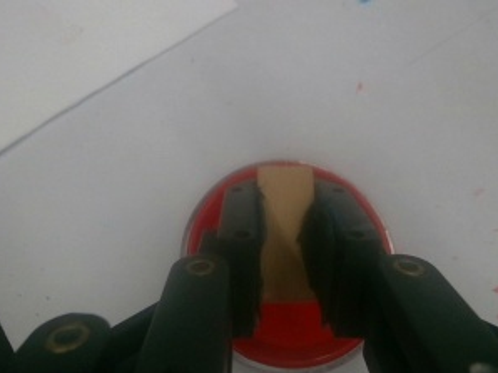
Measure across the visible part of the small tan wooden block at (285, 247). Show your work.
True span ≈ 3.5 cm
Edges: (285, 166), (285, 300)
Span in pixels = 300 - 166 = 134 px
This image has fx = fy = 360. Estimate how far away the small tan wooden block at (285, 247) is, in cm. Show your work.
Distance = focal length · true span / span in pixels = 360 · 3.5 / 134 = 9.4 cm
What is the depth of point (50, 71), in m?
0.17
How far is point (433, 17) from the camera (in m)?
0.20
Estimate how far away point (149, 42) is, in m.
0.18
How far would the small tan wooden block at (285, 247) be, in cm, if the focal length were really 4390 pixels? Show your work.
Distance = focal length · true span / span in pixels = 4390 · 3.5 / 134 = 114.7 cm
